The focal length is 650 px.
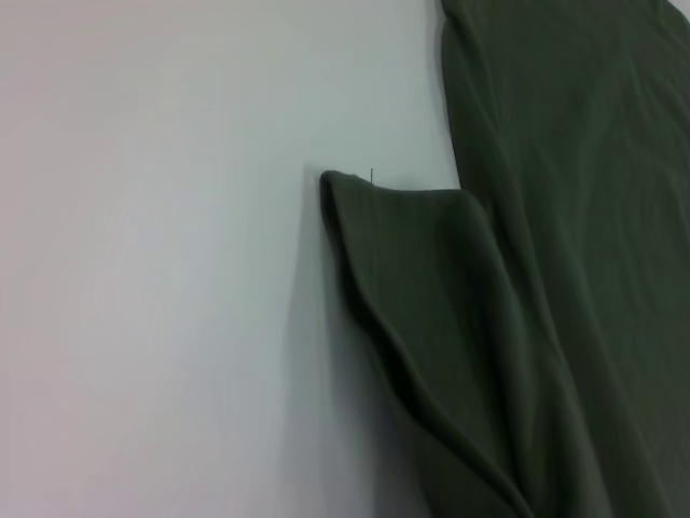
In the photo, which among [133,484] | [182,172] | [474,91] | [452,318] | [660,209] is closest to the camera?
[133,484]

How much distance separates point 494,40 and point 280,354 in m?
0.240

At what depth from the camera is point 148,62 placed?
0.667 ft

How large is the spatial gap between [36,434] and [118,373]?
0.022 metres

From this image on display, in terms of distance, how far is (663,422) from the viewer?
11.47 inches

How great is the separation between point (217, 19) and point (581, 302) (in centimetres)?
19.0

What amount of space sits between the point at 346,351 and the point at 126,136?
3.55 inches

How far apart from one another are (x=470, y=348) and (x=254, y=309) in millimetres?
88

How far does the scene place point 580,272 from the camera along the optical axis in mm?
301

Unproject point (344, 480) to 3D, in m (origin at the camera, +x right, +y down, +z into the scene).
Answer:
(0.002, 0.060, 0.182)

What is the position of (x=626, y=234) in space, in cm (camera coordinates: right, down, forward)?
(15.3, -1.5, 34.9)

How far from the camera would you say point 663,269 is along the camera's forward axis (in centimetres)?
35.8

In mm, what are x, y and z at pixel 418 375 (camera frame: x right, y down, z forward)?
(26, 36, 211)

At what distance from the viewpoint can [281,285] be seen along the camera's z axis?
0.650 feet

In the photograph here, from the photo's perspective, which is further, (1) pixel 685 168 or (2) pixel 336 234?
(1) pixel 685 168

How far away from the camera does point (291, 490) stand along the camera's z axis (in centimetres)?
17.2

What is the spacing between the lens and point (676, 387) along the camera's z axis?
1.025 ft

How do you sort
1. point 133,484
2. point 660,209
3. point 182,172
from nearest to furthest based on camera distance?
1. point 133,484
2. point 182,172
3. point 660,209

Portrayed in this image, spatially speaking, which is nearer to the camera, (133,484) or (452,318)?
(133,484)

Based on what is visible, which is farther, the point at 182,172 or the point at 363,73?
the point at 363,73

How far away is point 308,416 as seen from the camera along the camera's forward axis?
18.4cm

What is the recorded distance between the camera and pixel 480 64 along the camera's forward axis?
0.323 metres
